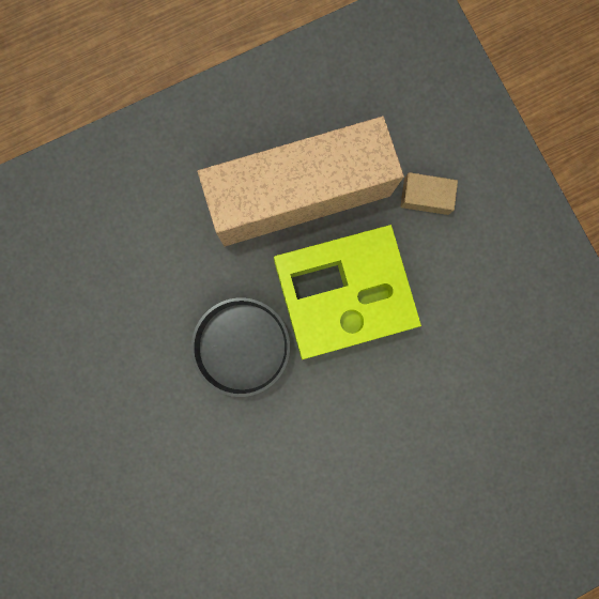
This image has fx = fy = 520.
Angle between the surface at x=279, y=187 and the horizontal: 0 deg
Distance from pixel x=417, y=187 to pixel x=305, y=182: 12.3 centimeters
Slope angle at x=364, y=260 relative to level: 0 deg
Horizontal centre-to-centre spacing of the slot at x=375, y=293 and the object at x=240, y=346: 13.8 centimeters
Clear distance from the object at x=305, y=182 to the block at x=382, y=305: 2.9 centimeters
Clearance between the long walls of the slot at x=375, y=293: 1.5 centimeters
